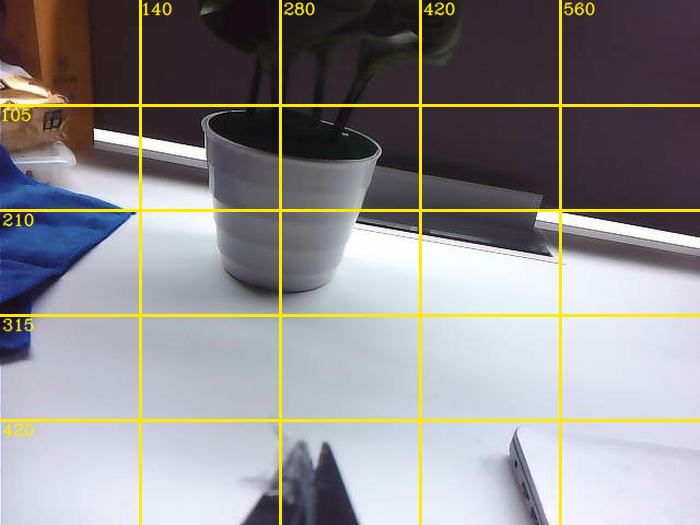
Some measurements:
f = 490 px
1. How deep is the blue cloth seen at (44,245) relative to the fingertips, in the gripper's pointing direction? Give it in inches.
12.8
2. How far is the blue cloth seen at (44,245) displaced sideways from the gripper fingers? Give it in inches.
10.7 left
